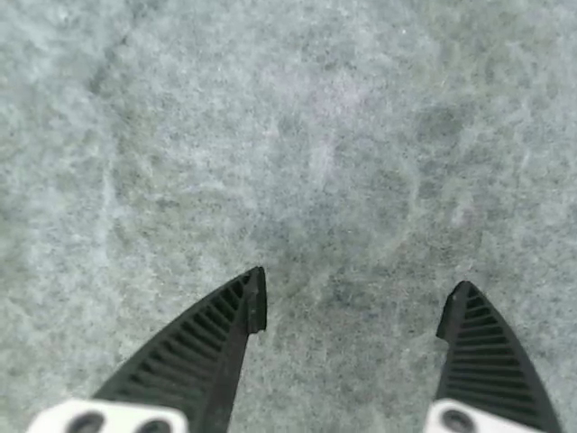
1. what is distance of the point at 219,76 to the camera
Give it in millimeters.
approx. 139 millimeters
2. From the point at 552,151, how far is the point at 59,336? Give it in millimeters.
approx. 185 millimeters
3. depth of the point at 59,336
Give it in millimeters.
approx. 138 millimeters
